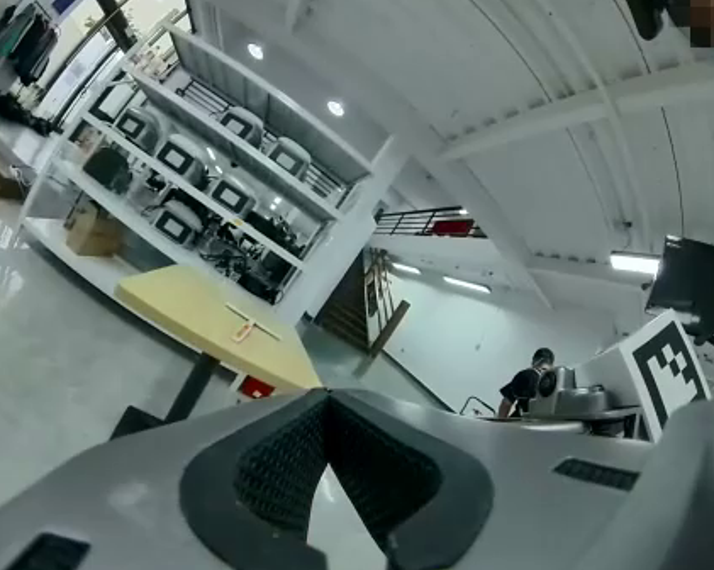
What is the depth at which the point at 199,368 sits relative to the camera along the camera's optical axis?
2.473 ft

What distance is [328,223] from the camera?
2.002 meters

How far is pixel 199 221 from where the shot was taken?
4.862 ft

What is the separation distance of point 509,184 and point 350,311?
3.222 meters

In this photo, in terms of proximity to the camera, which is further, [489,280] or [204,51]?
[489,280]

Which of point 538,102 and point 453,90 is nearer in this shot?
point 538,102

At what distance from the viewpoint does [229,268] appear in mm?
1616

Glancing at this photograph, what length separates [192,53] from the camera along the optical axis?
1152 millimetres

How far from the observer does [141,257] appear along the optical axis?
1683mm

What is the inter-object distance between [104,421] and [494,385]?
449.2cm

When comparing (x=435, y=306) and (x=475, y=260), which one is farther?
(x=435, y=306)

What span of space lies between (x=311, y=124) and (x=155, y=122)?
1.091 meters

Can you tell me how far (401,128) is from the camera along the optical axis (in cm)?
212.3

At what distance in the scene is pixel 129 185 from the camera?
4.518 ft

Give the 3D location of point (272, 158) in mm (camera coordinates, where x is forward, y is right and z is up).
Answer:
(1471, -533, 817)

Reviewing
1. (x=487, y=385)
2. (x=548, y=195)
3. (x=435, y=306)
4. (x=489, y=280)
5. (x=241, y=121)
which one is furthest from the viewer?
(x=435, y=306)

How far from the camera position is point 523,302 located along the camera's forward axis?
13.291 ft

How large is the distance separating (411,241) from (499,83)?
408.4cm

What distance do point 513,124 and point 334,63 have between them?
155.4 cm

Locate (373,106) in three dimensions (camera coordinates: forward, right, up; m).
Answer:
(2.006, 0.193, 1.597)

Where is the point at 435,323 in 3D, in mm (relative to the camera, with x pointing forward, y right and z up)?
(5279, 1613, -792)

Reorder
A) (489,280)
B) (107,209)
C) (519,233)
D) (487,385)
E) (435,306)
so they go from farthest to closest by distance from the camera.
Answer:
(435,306), (489,280), (487,385), (519,233), (107,209)

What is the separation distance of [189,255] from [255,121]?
3.244 ft
